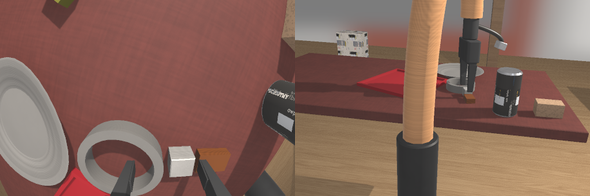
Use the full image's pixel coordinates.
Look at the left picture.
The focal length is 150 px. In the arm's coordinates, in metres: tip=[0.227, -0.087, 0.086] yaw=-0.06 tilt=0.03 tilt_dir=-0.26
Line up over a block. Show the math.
Block: pixel (213, 158)
Going straight down, the gripper lands at: (165, 154)
Gap right in the picture ≈ 0.055 m
Gap up in the picture ≈ 0.002 m
Picture right, in the arm's axes = (cos(yaw), sin(yaw)) = (cos(-0.06), sin(-0.06)) = (0.998, -0.060)
Picture up, in the arm's axes = (-sin(yaw), cos(yaw)) = (0.060, 0.998)
Move = gap right × picture right + gap up × picture up = 0.055 × (0.998, -0.060) + 0.002 × (0.060, 0.998) = (0.055, -0.001) m
Target = tip + move = (0.227, -0.087) + (0.055, -0.001) = (0.282, -0.088) m
Distance to move = √(0.055² + (-0.001)²) = 0.055 m
Lined up already (within 0.02 m)? 0.055 ≥ 0.02, so no
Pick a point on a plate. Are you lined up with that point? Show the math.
Plate: pixel (24, 123)
Going straight down, the gripper lands at: (165, 154)
Gap right in the picture ≈ -0.194 m
Gap up in the picture ≈ 0.038 m
Picture right, in the arm's axes = (cos(yaw), sin(yaw)) = (cos(-0.06), sin(-0.06)) = (0.998, -0.060)
Picture up, in the arm's axes = (-sin(yaw), cos(yaw)) = (0.060, 0.998)
Move = gap right × picture right + gap up × picture up = -0.194 × (0.998, -0.060) + 0.038 × (0.060, 0.998) = (-0.191, 0.050) m
Target = tip + move = (0.227, -0.087) + (-0.191, 0.050) = (0.036, -0.037) m
Distance to move = √((-0.191)² + 0.050²) = 0.197 m
Lined up (within 0.02 m)? 0.197 ≥ 0.02, so no
